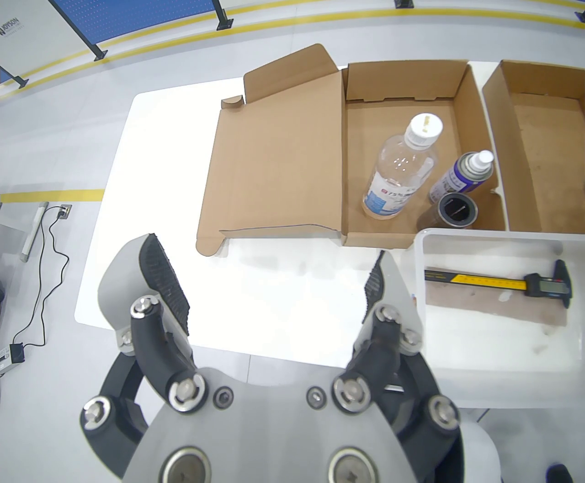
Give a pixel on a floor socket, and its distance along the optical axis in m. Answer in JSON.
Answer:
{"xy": [64, 211], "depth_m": 1.580}

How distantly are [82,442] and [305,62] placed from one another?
2.010 m

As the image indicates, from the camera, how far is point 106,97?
6.085 ft

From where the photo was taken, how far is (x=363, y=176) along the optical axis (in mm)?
395

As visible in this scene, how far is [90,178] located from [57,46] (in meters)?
2.393

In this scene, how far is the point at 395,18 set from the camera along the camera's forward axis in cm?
145.1

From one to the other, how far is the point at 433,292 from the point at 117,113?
243.6 cm

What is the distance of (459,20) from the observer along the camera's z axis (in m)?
1.336

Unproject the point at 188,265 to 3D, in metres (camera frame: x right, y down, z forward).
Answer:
(-0.172, 0.042, 0.423)

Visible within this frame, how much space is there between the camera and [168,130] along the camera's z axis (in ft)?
1.696

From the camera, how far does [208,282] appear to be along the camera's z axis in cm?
40.7

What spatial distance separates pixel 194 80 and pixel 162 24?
1.110 meters

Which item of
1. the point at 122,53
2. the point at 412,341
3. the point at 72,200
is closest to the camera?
the point at 412,341

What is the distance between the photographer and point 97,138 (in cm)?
172.1

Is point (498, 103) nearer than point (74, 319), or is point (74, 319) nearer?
point (498, 103)

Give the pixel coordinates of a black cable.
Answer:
[62,270]

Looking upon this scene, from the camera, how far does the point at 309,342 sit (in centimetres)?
35.0

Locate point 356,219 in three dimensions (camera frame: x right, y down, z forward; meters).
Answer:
(0.138, -0.042, 0.379)

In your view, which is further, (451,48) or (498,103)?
(451,48)
